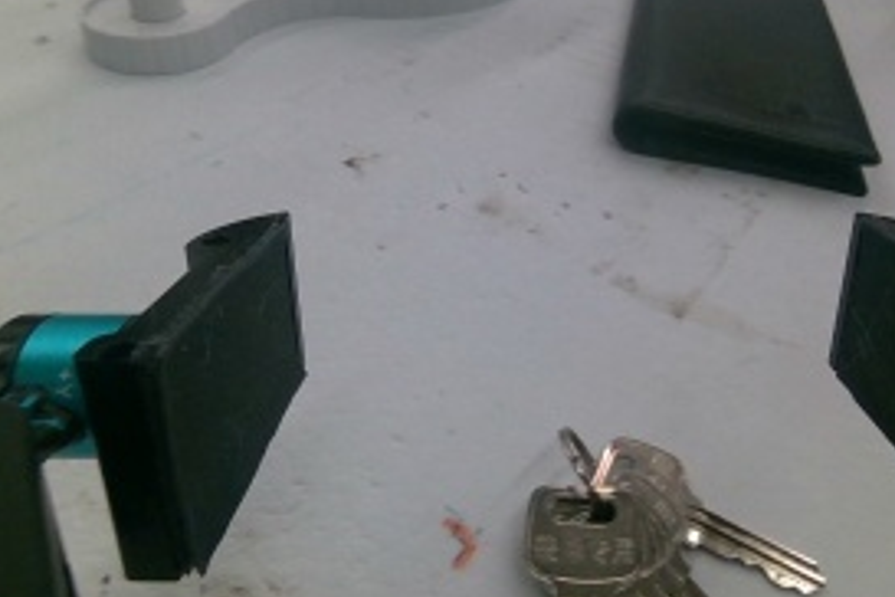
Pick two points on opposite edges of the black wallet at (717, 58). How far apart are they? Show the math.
Physical size ~ 9.2 cm
Edge pixels: (627, 41), (852, 85)
Size in the image = sqrt((852 - 627)**2 + (85 - 41)**2) = 229 px
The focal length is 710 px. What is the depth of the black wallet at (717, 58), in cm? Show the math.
Distance = focal length * physical size / size in the image = 710 * 9.2 / 229 = 28.5 cm
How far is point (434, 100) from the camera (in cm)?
28.2
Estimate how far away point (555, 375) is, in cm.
18.6
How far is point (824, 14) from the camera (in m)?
0.34
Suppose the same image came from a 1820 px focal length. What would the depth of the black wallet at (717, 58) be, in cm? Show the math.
Distance = focal length * physical size / size in the image = 1820 * 9.2 / 229 = 73.1 cm
